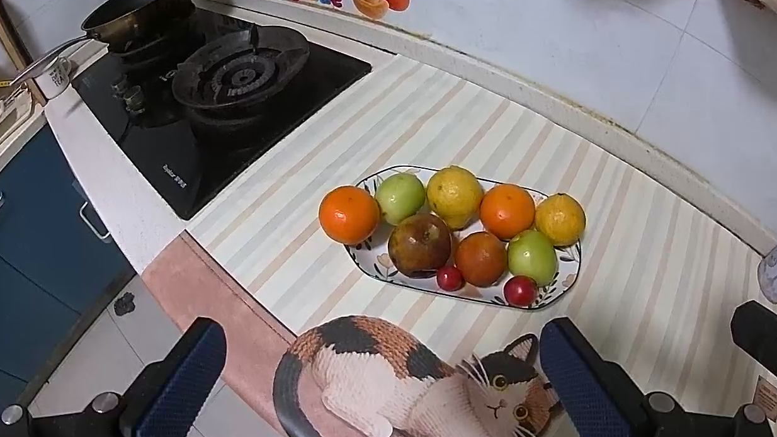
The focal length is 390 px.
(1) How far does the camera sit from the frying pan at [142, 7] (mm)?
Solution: 603
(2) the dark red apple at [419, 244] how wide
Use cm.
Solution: 6.6
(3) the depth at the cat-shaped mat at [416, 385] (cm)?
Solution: 35.3
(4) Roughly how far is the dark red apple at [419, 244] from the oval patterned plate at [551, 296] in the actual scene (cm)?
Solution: 15.3
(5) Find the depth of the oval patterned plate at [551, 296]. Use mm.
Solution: 371
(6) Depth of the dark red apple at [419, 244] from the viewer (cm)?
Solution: 37.6
